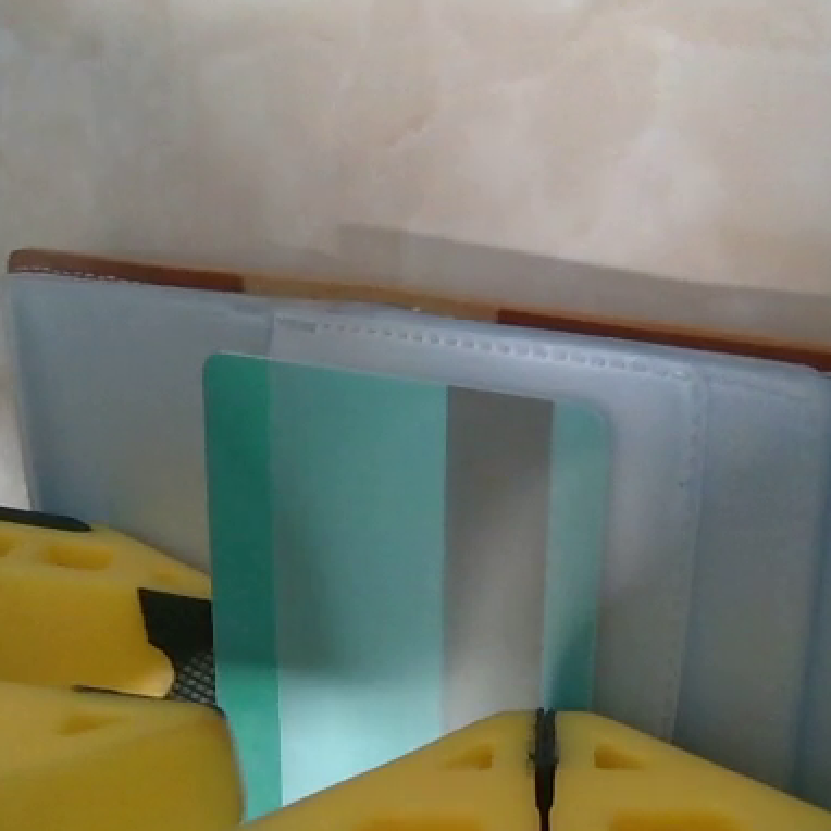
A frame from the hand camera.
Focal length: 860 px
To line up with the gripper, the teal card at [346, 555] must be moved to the right in this image.
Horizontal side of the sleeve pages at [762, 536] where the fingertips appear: left
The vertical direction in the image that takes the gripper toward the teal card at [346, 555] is up.
